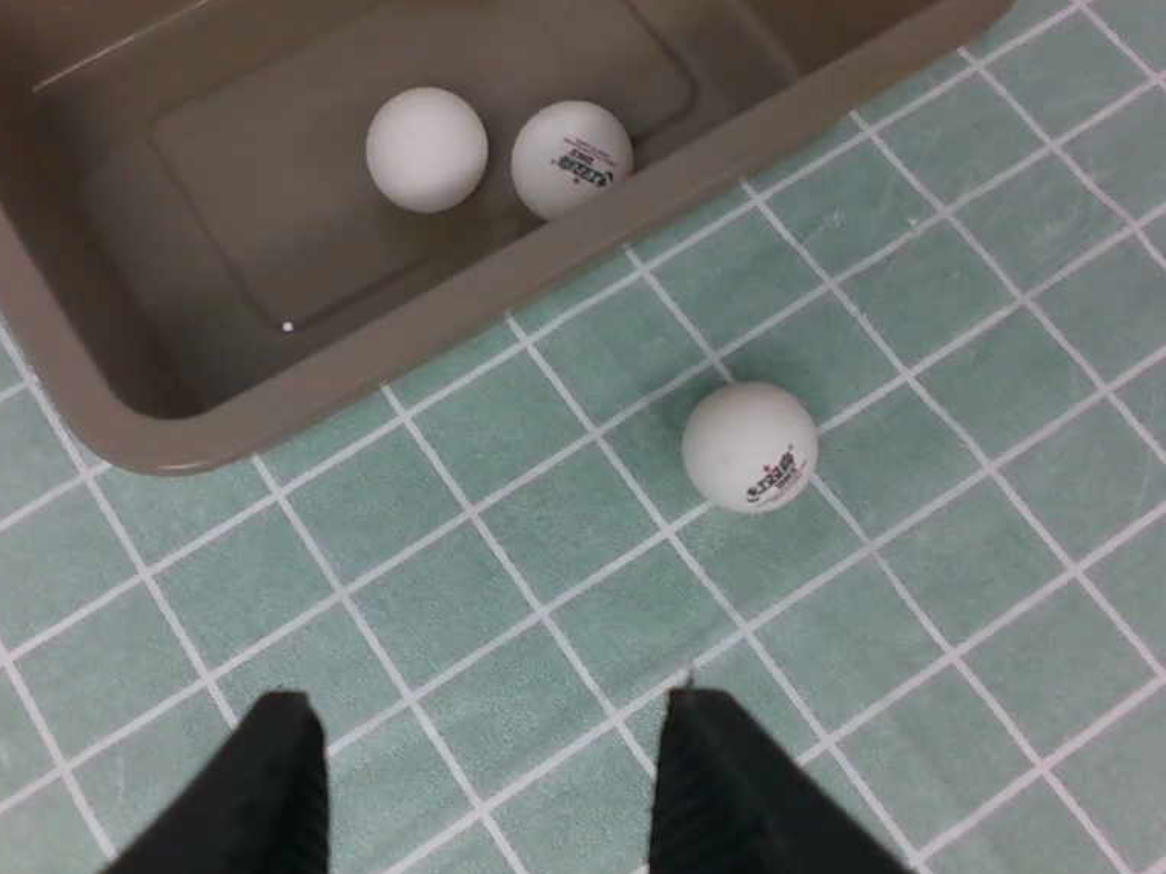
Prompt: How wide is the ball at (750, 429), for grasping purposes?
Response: 39 mm

